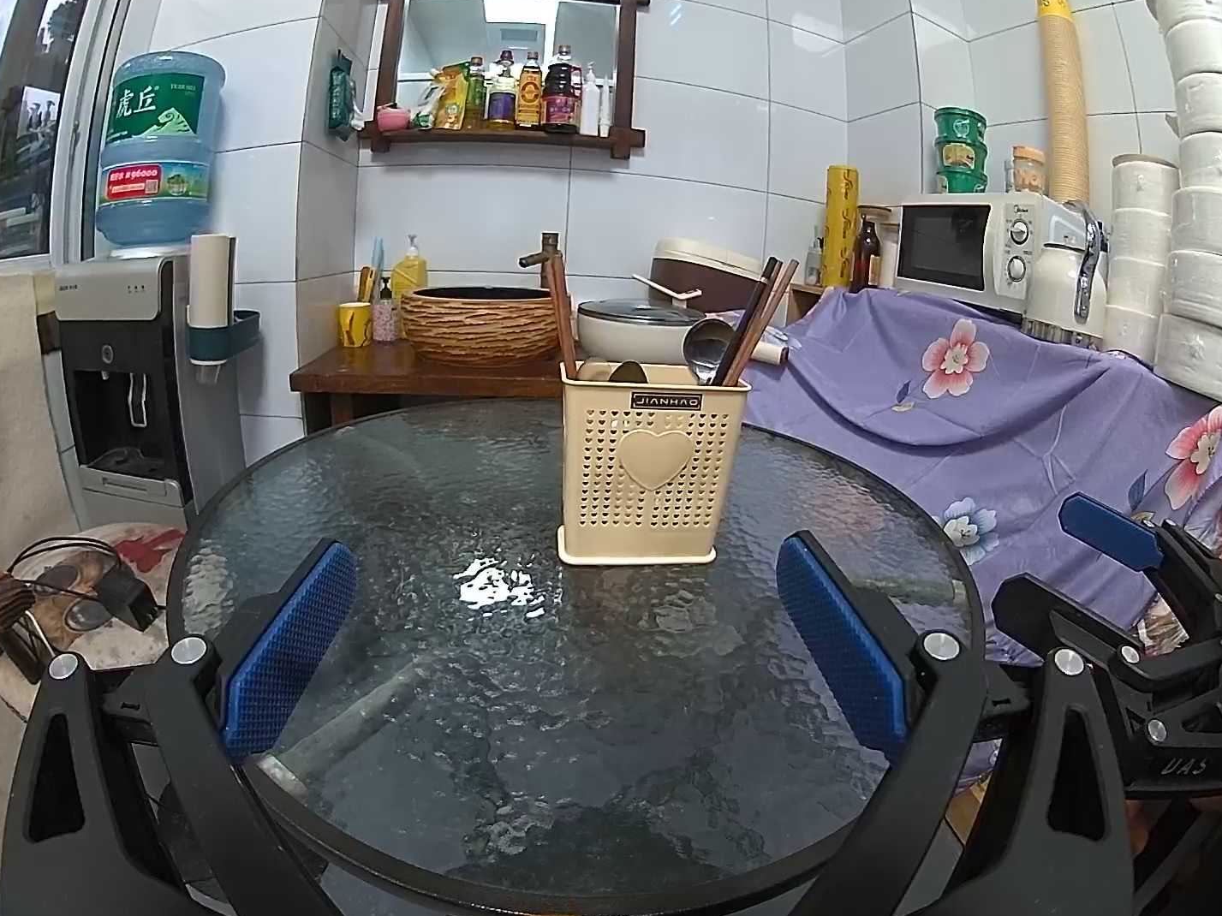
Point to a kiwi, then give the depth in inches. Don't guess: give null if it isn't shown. null
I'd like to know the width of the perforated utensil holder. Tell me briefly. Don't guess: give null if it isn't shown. 5.2 in wide.
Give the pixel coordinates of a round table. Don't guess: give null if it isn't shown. [482, 668]
